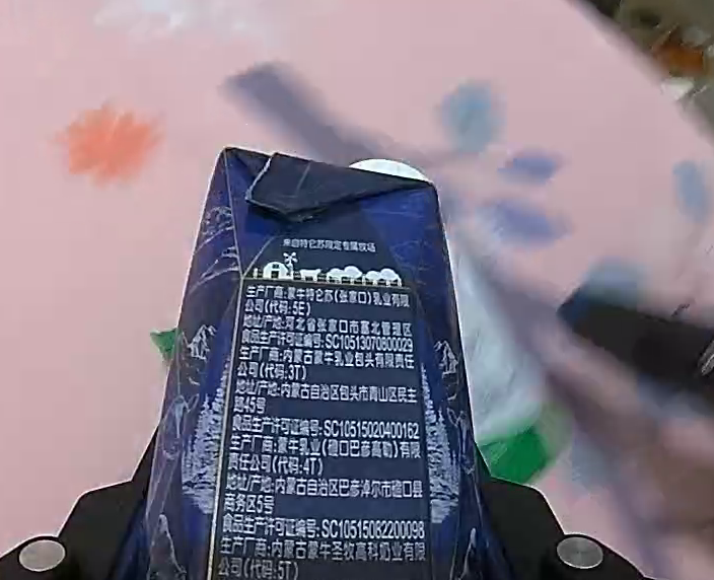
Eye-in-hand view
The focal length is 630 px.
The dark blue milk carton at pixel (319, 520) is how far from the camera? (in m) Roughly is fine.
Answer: 0.08 m
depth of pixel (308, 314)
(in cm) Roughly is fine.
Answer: 10 cm
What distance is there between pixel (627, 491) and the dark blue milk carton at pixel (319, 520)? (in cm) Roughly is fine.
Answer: 16 cm
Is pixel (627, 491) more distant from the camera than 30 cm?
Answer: no
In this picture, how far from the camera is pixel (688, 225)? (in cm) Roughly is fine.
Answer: 27 cm
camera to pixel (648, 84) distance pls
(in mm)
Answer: 315 mm
